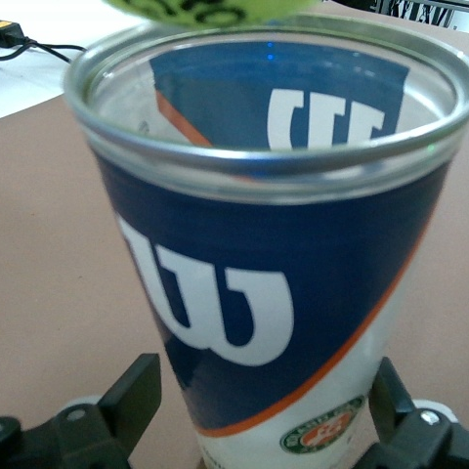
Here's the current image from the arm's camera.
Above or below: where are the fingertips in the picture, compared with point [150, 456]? above
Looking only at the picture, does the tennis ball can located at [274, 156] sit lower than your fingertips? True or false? false
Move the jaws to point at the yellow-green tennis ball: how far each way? left: 0.1 inches, up: 4.9 inches
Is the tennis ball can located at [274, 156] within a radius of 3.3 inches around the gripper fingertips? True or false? false
